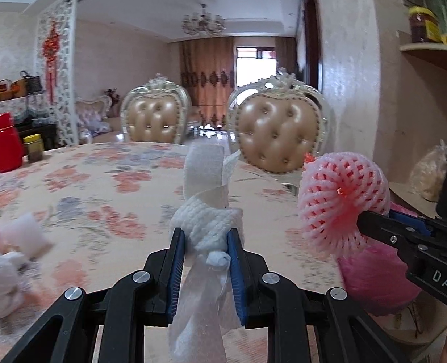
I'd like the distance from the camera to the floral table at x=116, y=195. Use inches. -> Looks like 17.7in.
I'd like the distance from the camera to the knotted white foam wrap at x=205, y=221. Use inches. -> Looks like 4.8in.
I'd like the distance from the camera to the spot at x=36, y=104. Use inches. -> Looks like 74.8in.
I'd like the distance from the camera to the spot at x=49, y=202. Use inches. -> Looks like 15.7in.
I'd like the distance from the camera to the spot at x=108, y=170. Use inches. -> Looks like 23.5in.
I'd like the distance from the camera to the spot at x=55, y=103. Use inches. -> Looks like 79.7in.
